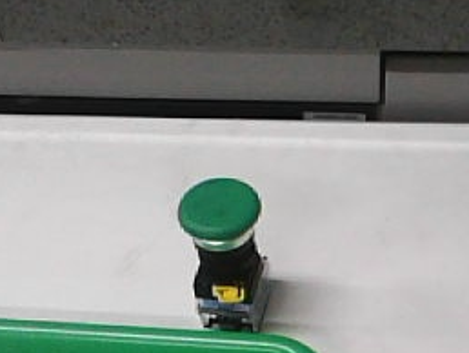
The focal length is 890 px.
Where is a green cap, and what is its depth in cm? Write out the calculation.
Location: (219, 208)
Edge pixels: (179, 210), (259, 210)
Span in pixels = 259 - 179 = 80 px
True span ≈ 3.6 cm
Depth = focal length × true span / span in pixels = 890 × 3.6 / 80 = 40.0 cm
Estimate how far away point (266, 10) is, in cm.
49.7
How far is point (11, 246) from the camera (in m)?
0.505
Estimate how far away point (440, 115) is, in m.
0.559
